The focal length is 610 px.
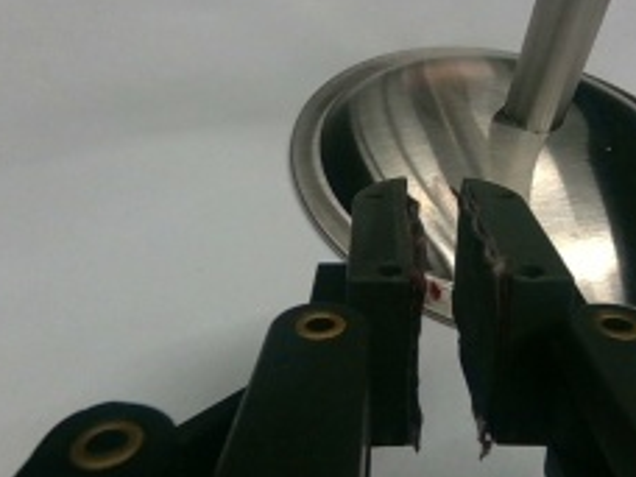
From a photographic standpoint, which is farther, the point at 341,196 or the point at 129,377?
the point at 341,196

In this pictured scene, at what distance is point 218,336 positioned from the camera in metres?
0.144

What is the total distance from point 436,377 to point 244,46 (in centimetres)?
15.8

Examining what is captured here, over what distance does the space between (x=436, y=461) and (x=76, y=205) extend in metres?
0.116

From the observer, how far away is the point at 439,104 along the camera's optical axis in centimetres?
20.1

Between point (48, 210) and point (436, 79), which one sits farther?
point (436, 79)

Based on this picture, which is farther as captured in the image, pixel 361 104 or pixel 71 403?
pixel 361 104

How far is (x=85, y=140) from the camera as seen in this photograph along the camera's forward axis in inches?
7.54

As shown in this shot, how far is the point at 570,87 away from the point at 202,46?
14.0 centimetres

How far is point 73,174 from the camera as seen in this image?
7.10 inches

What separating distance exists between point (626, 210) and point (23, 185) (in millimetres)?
173

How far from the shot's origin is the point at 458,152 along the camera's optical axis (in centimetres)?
18.5

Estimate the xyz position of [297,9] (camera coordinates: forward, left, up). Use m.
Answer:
(0.262, 0.009, 0.100)

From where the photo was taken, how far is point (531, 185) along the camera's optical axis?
0.568 ft

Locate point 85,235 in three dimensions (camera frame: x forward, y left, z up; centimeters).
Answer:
(16.4, 6.0, 0.1)

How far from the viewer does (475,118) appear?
0.644 ft

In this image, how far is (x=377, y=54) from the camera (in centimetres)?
24.1
